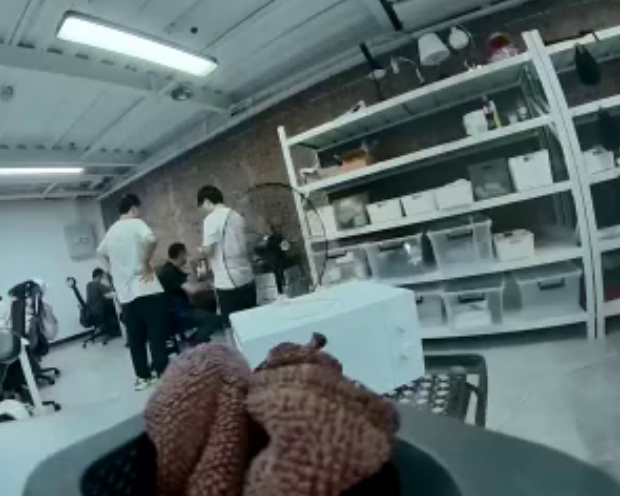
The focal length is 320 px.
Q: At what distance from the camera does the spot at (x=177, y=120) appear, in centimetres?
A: 372.5
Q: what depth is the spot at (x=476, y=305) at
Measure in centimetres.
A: 210.3
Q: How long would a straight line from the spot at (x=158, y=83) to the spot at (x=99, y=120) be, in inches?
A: 43.0
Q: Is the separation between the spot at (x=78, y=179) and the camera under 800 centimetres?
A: Yes
